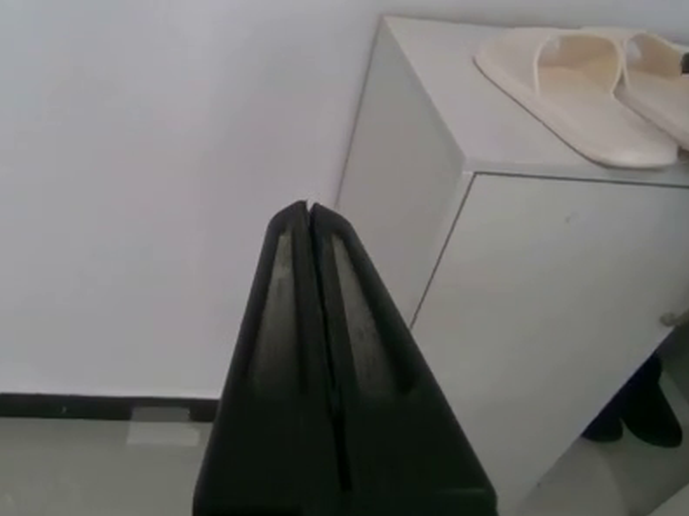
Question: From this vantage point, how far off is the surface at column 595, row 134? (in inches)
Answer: 17.6 in

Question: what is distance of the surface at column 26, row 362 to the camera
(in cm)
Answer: 88.6 cm

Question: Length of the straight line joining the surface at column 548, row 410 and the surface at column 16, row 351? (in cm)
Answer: 78.9 cm

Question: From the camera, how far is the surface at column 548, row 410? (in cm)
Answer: 68.1 cm

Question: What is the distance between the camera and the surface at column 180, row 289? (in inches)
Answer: 33.1 in

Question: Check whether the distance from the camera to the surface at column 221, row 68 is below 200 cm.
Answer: yes

